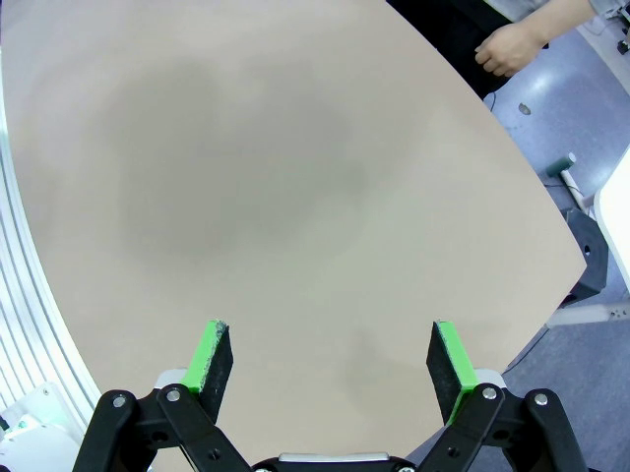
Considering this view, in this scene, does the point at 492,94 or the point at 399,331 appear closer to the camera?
the point at 399,331

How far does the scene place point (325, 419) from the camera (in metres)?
0.325

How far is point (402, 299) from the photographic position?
36.3 cm

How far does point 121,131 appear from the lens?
0.367 m

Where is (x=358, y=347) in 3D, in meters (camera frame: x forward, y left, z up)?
(0.346, -0.043, -0.104)

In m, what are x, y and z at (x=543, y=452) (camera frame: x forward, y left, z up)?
(0.067, -0.059, -0.054)

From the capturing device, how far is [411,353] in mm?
351

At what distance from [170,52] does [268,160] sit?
21.8 centimetres

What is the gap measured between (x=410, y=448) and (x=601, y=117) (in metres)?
2.494

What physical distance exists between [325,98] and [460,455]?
0.409 metres

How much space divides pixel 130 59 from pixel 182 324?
357 millimetres

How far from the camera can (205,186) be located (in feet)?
1.194

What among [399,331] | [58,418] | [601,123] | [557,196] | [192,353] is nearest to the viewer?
[192,353]

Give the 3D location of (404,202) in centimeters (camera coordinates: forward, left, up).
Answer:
(38.9, -9.9, 4.7)

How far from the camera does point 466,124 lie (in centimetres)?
42.8

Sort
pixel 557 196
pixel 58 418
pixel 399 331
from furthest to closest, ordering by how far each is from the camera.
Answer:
pixel 557 196 → pixel 58 418 → pixel 399 331

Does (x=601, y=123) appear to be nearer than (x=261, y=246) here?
No

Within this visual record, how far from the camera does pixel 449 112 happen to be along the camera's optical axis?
0.428 m

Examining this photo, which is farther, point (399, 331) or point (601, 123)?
point (601, 123)

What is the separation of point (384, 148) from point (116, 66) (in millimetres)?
374

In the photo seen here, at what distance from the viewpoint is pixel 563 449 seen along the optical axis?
0.062 meters

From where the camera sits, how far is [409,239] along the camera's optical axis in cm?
38.0

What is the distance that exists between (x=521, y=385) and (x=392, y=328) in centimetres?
126.7
